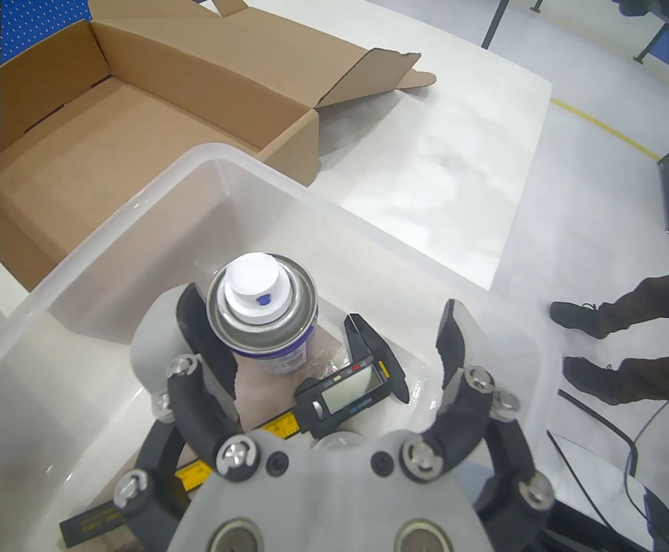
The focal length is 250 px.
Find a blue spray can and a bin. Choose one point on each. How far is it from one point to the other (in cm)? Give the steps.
Blue spray can: pixel (263, 312), depth ≈ 9.4 cm
Bin: pixel (171, 209), depth ≈ 12.4 cm
Offset in the image plane ≈ 7.3 cm
Depth offset = 12.4 − 9.4 = 3.0 cm
Straight-line distance = √(offset in the image plane² + depth offset²) = √(7.3² + 3.0²) = 7.9 cm
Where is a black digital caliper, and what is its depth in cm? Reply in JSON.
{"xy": [349, 388], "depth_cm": 16.4}
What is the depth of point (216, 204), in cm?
14.7
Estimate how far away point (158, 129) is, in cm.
25.8
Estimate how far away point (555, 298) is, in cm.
104.9
